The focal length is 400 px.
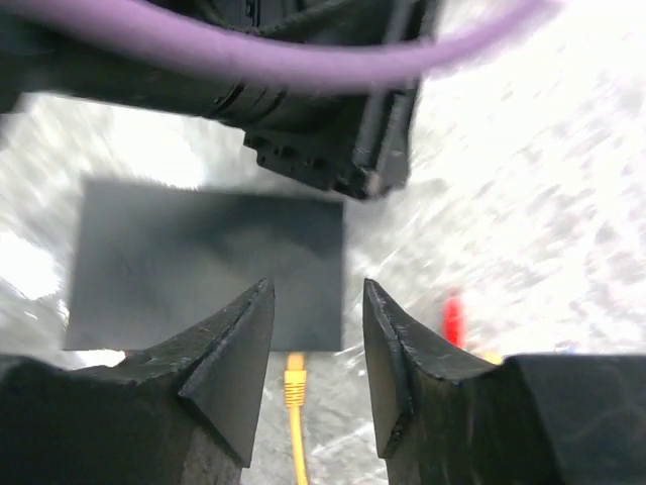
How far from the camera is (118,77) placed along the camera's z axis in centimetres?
10.5

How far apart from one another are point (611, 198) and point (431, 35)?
0.29 m

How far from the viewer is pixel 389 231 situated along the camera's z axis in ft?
0.98

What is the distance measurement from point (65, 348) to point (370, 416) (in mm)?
196

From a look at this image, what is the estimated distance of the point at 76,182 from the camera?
25.2 centimetres

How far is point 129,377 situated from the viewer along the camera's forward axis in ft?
0.20

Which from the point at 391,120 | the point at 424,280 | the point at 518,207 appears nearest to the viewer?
the point at 391,120

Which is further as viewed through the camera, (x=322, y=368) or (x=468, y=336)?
(x=468, y=336)

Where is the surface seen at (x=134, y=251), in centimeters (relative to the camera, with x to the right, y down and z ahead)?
(-12.0, 0.7, 24.1)

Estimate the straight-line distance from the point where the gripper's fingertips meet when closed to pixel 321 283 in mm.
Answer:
106

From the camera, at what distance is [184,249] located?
0.800ft

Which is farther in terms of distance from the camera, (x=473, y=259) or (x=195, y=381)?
(x=473, y=259)

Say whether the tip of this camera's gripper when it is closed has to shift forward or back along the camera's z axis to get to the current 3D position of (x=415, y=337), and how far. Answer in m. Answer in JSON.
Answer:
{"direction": "back", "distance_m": 0.058}

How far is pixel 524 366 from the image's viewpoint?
0.113ft

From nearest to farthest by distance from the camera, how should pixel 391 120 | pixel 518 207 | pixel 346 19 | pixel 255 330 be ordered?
pixel 255 330 < pixel 346 19 < pixel 391 120 < pixel 518 207

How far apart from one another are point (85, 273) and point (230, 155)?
119mm

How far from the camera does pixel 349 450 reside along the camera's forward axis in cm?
26.2

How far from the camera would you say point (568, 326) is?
12.64 inches

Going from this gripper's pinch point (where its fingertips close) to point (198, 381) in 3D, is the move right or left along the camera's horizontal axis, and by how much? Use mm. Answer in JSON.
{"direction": "left", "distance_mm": 18}

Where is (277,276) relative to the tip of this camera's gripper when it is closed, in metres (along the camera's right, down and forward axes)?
(-0.028, 0.004, 0.100)

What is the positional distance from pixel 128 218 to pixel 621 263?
39.7 cm

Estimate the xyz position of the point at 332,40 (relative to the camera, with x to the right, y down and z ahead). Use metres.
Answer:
(0.001, -0.071, 0.141)

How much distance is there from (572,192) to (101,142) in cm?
37.6

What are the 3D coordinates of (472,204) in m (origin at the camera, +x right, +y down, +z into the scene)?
(0.115, -0.029, 0.320)

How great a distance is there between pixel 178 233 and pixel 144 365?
0.19m

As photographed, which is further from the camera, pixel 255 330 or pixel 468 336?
pixel 468 336

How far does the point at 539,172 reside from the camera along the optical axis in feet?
1.12
